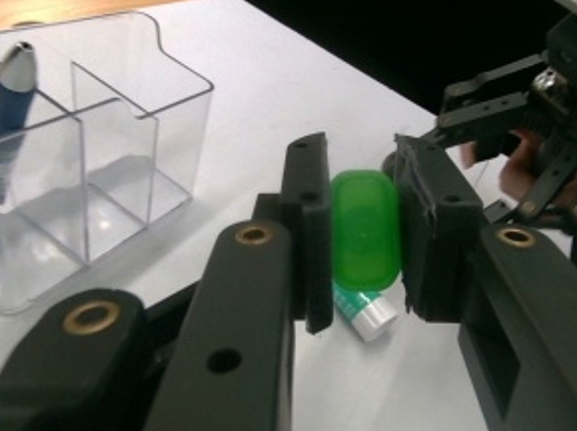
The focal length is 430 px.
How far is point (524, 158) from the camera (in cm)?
27.5
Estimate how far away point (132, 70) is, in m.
0.252
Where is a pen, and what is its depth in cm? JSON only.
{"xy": [14, 76], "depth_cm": 16.2}
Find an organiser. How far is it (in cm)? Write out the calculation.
Pixel: (102, 174)
Opposite edges: (41, 27), (75, 270)
Apparent span = √((75 - 41)² + (270 - 27)²) = 245 px
Physical span ≈ 11.8 cm
Depth = focal length · physical span / apparent span = 430 · 11.8 / 245 = 20.7 cm
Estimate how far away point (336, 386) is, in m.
0.232
